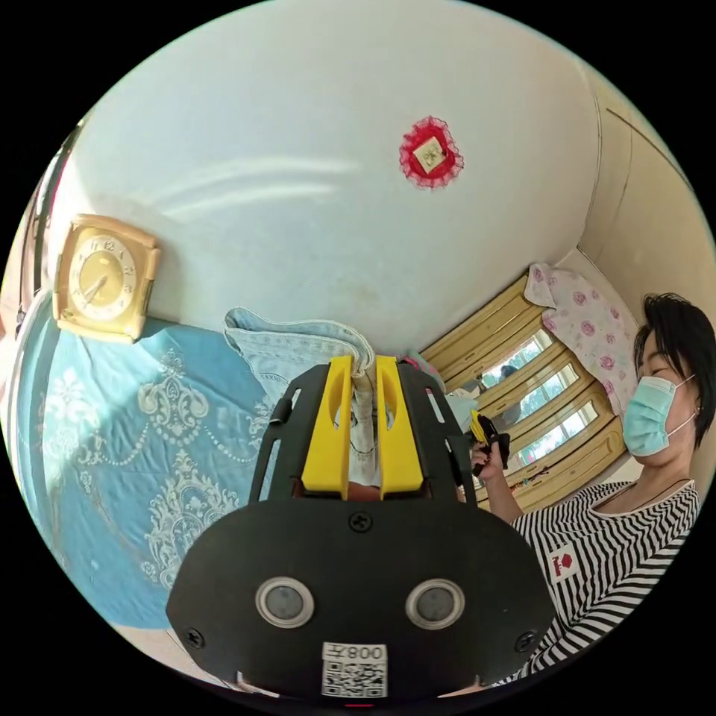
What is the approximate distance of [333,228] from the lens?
835 mm

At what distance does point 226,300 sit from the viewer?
2.904 feet

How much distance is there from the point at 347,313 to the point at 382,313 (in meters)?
0.296

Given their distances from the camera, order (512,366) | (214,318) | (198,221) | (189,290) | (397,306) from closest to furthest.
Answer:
(198,221) → (189,290) → (214,318) → (397,306) → (512,366)

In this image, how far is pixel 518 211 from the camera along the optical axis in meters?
1.097

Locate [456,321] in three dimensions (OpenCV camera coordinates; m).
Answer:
(1.087, -0.495, 2.246)

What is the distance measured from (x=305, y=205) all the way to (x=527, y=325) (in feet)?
7.813

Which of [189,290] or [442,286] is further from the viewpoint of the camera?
[442,286]

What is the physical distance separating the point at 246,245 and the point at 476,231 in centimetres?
143.4

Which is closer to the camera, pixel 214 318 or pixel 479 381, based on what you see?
pixel 214 318

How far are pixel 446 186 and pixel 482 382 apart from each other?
200.3 centimetres

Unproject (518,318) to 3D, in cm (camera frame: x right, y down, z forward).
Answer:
(174.6, -51.4, 192.7)

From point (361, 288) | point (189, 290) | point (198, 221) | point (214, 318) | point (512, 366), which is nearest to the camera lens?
point (198, 221)

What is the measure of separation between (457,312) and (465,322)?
33.9 centimetres

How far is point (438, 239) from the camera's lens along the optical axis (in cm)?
111.7

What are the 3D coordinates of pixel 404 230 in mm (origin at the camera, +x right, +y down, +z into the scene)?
(228, -726, 989)

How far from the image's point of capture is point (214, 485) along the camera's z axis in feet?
2.101

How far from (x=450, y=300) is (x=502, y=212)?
0.904 metres

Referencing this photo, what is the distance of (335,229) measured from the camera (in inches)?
33.20

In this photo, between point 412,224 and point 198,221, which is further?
point 412,224

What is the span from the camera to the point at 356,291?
121.7cm

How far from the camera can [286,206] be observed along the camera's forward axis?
26.17 inches

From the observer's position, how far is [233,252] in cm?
71.7
